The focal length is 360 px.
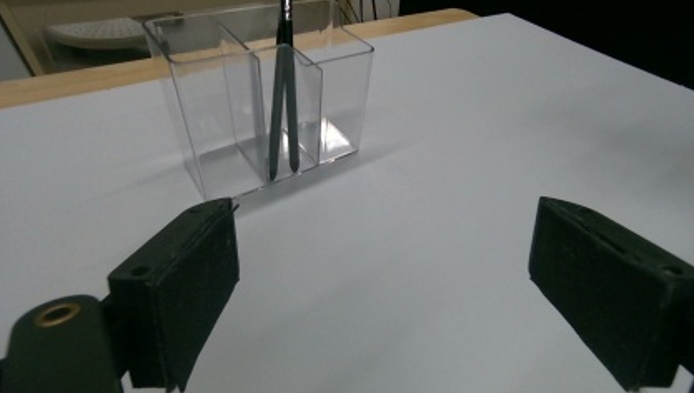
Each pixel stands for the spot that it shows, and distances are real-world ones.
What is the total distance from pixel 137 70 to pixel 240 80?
0.921 ft

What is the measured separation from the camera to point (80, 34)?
1487 mm

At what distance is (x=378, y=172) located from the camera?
11.12 inches

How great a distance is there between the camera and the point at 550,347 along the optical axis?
7.59 inches

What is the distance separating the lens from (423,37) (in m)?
0.489

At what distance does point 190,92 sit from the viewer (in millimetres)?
184

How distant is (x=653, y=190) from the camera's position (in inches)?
11.66

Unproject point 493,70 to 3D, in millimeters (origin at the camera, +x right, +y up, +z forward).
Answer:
(177, 152, 435)

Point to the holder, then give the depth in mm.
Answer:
[260,102], 211 mm

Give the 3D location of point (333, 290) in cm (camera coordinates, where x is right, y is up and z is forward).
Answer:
(-0.8, -5.4, 20.6)

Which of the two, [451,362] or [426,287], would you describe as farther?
[426,287]

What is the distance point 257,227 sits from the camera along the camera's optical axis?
0.767ft

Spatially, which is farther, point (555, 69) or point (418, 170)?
point (555, 69)

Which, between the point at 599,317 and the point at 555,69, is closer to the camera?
the point at 599,317

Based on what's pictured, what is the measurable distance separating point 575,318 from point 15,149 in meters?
0.356

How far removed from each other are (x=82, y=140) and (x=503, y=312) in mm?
323

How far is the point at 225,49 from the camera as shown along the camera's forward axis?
0.766 ft

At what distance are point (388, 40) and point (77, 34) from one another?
1623 millimetres
